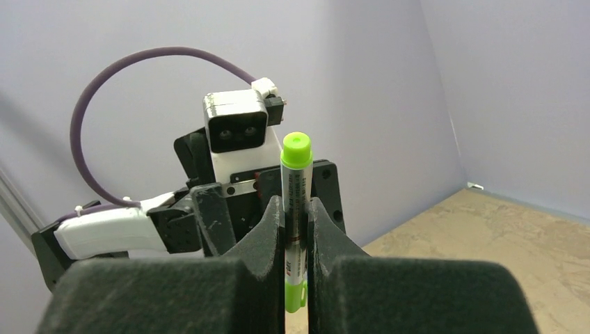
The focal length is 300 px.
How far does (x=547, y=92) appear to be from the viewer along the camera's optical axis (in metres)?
0.589

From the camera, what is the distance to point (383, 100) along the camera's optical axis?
0.800 metres

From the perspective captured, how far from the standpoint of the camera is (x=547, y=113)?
1.990ft

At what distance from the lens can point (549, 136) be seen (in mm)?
622

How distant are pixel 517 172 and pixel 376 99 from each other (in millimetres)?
388

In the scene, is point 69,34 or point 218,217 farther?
point 69,34

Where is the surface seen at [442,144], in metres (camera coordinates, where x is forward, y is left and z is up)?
(0.872, -0.410, 0.078)

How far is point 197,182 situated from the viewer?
1.013ft

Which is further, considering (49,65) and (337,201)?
(49,65)

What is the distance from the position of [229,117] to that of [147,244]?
23.9 centimetres

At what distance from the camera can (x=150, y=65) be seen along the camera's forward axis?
2.088 feet

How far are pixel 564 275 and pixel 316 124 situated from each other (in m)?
0.566

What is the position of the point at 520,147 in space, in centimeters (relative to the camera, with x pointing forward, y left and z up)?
(69.5, -51.2, 5.5)

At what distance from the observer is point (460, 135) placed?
857 mm

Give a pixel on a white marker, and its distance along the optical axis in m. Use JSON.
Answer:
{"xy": [295, 182], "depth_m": 0.107}

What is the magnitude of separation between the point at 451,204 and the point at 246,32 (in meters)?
0.694

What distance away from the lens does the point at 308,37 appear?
72.0cm

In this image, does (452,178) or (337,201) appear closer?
(337,201)
